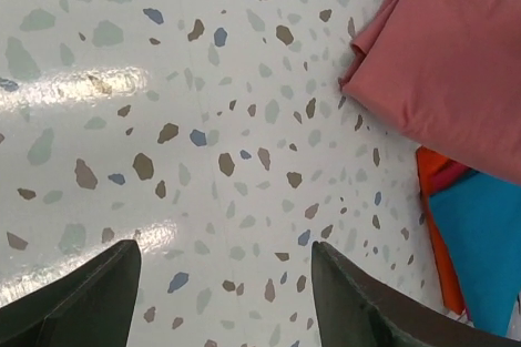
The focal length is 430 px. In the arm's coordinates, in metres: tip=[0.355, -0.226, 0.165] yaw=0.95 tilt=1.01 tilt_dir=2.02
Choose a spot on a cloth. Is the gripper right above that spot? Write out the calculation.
Cloth: at (466, 61)
Going straight down, the gripper lands at: (79, 214)
Offset right in the picture ≈ 0.361 m
Offset up in the picture ≈ 0.142 m
Picture right, in the arm's axes = (cos(yaw), sin(yaw)) = (cos(0.95), sin(0.95)) = (0.582, 0.813)
Picture up, in the arm's axes = (-sin(yaw), cos(yaw)) = (-0.813, 0.582)
Move = offset right × picture right + offset up × picture up = 0.361 × (0.582, 0.813) + 0.142 × (-0.813, 0.582) = (0.095, 0.376) m
Goal = tip + move = (0.355, -0.226) + (0.095, 0.376) = (0.450, 0.150) m
Length of the move = √(0.095² + 0.376²) = 0.388 m
Lined up (within 0.02 m)? 0.388 ≥ 0.02, so no
